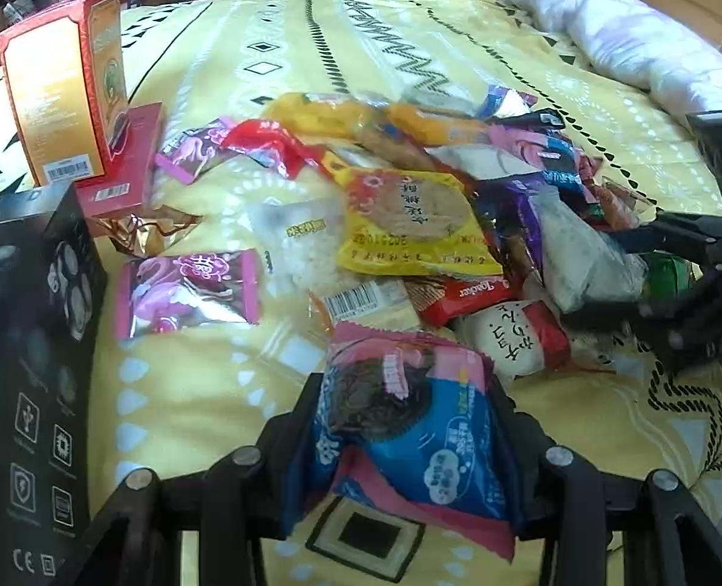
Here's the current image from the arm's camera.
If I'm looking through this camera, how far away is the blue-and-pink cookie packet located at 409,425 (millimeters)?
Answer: Somewhere near 78 millimeters.
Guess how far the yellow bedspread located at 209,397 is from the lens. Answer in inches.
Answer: It's 6.2 inches away.
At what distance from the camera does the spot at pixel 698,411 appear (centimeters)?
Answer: Its depth is about 15.8 centimeters.
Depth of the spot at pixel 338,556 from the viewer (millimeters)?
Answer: It's roughly 116 millimeters from the lens.
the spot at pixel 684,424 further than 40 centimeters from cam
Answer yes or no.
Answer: No
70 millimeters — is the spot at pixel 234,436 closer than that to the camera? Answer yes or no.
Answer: No
